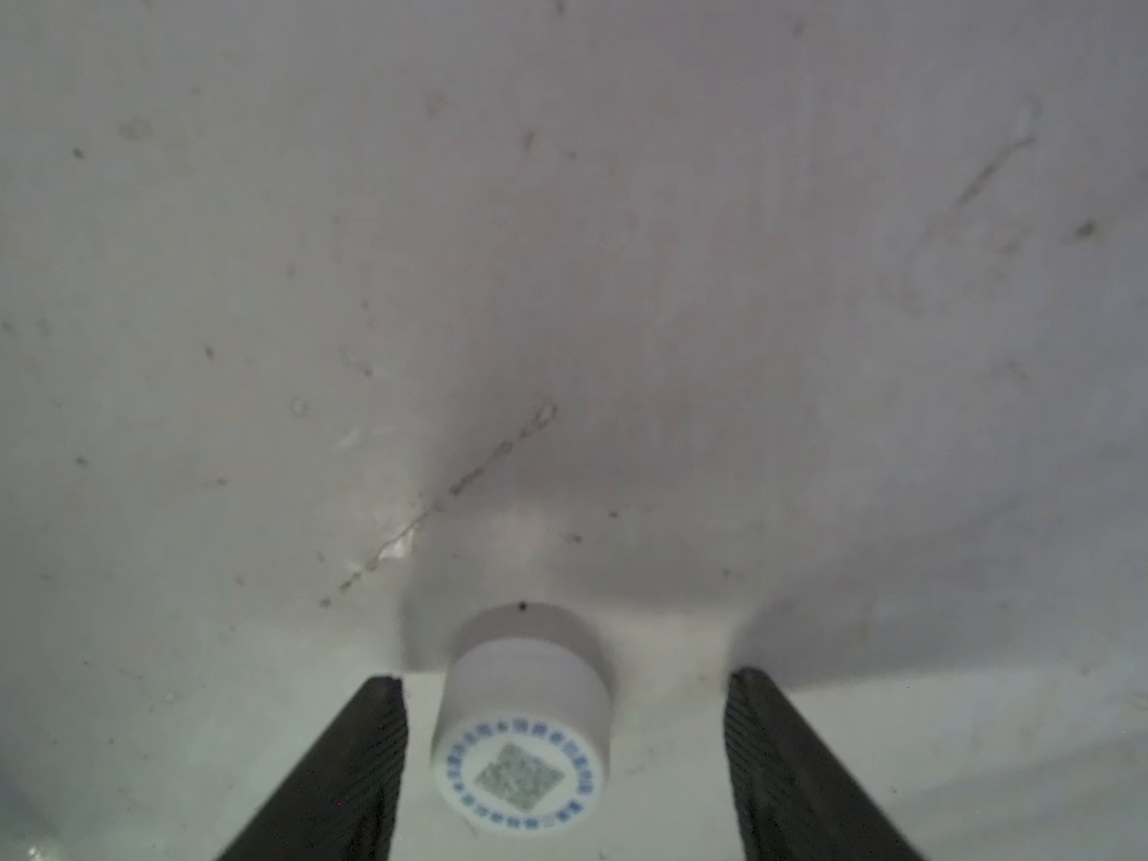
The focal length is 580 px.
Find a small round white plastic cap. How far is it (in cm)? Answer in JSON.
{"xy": [521, 739], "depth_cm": 9.1}
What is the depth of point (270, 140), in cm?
7.3
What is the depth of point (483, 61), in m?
0.068
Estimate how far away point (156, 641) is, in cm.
10.6
